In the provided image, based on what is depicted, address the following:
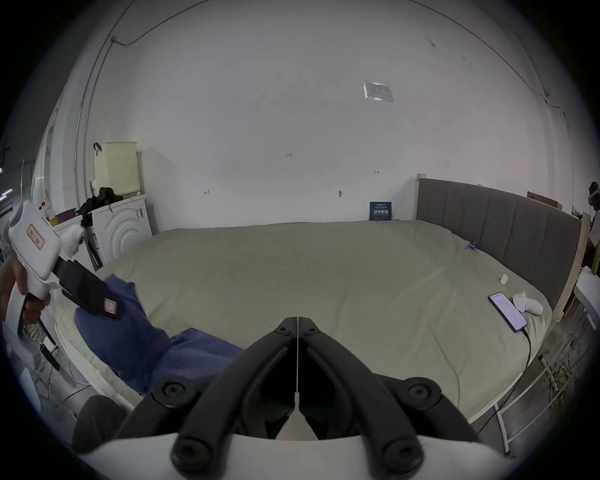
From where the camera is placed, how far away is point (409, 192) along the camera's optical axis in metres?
1.163

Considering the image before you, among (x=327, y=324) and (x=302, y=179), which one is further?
(x=302, y=179)

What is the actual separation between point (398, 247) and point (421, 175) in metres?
0.782

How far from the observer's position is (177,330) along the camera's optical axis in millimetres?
322

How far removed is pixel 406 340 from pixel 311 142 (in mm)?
1177

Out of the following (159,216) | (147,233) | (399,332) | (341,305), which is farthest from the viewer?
(159,216)

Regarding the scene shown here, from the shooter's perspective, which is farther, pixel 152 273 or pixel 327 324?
pixel 152 273

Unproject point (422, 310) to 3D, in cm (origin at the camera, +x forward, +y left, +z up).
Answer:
(35.0, -30.2, -17.4)

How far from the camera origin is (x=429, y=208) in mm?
941

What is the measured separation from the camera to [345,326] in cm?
34.9

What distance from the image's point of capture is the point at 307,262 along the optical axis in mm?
631

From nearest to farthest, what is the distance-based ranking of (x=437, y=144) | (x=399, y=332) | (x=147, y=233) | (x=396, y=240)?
(x=399, y=332) < (x=396, y=240) < (x=437, y=144) < (x=147, y=233)

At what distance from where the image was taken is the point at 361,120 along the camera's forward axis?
1.005 m

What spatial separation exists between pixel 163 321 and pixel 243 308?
22.6cm

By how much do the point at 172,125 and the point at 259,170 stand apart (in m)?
0.894

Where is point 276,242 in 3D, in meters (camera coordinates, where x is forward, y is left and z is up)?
(0.838, 0.114, -0.012)

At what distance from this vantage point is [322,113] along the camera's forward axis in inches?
39.43

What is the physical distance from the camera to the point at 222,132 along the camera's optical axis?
1045mm

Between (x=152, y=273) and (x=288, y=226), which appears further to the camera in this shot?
(x=288, y=226)

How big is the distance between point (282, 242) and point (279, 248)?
0.076 metres

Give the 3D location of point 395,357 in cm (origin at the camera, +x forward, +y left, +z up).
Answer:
(25.8, -18.0, -22.1)

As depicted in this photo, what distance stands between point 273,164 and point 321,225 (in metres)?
0.522

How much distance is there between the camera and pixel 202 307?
0.404 metres
